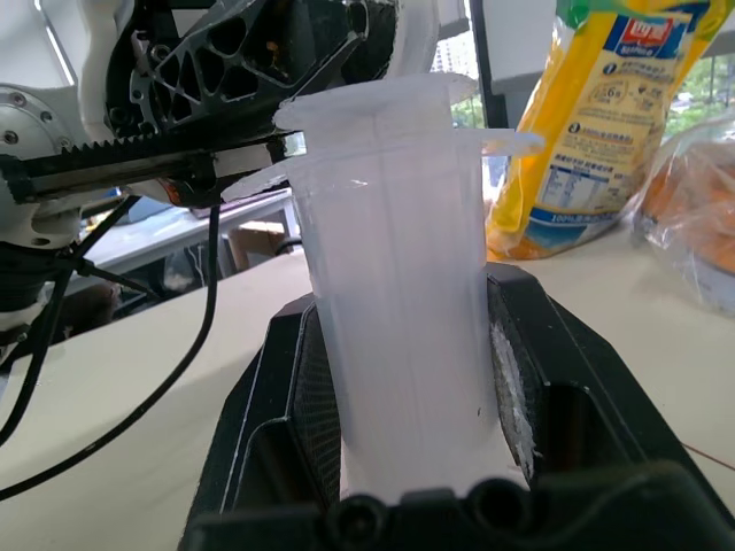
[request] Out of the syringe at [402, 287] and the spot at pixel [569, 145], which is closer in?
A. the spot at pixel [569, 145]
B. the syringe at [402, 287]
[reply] B
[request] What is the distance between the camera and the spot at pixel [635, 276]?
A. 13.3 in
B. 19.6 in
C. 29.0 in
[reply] A
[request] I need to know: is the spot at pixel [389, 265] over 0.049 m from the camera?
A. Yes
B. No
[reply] A
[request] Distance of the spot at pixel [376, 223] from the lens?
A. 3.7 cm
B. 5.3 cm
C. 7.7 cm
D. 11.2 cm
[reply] C
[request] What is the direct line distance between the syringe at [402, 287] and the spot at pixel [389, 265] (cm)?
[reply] 0.4 cm
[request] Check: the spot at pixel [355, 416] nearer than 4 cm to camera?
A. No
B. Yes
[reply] A
